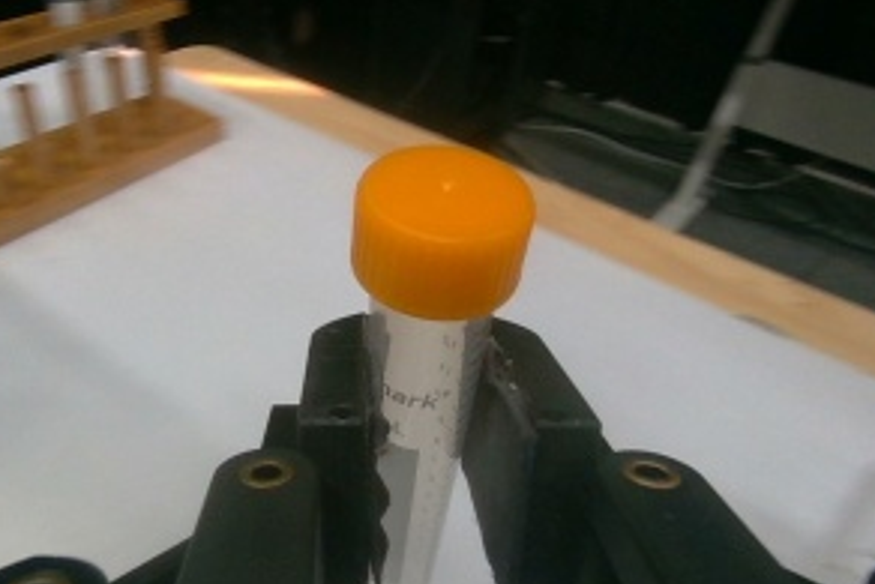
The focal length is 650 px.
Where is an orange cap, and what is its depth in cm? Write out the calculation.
Position in the image: (441, 226)
Opposite edges: (353, 226), (526, 239)
Size in pixels = √((526 - 353)² + (239 - 226)²) = 173 px
Real size ≈ 1.6 cm
Distance = focal length · real size / size in pixels = 650 · 1.6 / 173 = 6.0 cm
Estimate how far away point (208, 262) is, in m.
0.359
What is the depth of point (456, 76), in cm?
151.2
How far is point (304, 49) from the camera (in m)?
1.565
